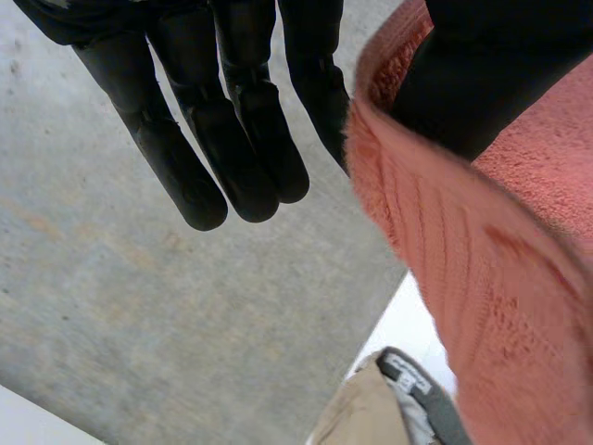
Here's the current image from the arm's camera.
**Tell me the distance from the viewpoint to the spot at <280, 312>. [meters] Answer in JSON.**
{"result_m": 0.670}

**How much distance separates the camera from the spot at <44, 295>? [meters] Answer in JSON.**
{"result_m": 0.571}

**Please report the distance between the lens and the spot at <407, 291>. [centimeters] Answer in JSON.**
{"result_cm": 70.0}

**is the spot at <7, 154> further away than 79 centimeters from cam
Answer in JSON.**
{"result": false}

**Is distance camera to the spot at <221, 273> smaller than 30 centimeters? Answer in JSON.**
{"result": false}

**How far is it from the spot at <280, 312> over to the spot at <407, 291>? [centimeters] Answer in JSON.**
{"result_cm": 24.7}

